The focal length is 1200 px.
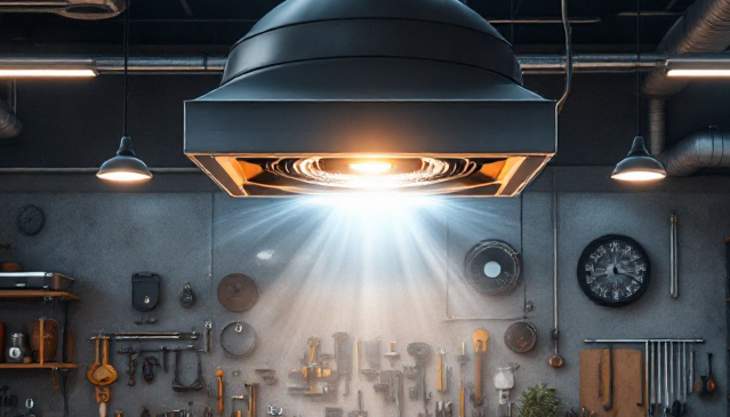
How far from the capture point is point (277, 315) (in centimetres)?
867

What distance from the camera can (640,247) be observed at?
340 inches

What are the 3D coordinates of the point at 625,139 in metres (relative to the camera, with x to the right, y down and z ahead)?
(1.91, -0.50, 8.82)

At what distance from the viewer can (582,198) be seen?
8757 millimetres

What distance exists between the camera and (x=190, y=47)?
29.2 feet

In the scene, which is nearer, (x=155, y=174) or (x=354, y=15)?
(x=354, y=15)

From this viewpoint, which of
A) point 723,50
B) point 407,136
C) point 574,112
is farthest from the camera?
point 574,112

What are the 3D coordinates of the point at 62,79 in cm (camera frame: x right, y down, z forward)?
(-221, -94, 886)

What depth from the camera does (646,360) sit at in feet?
27.9

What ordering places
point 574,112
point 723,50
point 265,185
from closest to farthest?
point 265,185 < point 723,50 < point 574,112

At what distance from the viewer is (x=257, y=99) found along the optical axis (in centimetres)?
334

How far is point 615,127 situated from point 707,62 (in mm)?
1766

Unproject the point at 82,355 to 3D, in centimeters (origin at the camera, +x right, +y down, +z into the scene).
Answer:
(-204, 107, 864)

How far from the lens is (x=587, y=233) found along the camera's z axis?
8.71m

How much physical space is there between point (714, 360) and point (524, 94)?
562 cm

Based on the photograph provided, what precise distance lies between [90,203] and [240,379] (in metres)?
1.71

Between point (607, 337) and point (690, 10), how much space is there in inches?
99.4

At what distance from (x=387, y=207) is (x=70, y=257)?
2.35m

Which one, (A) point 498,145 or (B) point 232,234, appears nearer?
(A) point 498,145

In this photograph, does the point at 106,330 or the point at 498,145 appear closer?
the point at 498,145

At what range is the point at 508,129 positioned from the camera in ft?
10.9

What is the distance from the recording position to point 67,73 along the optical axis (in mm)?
7118

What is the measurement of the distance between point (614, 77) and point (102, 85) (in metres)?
3.78
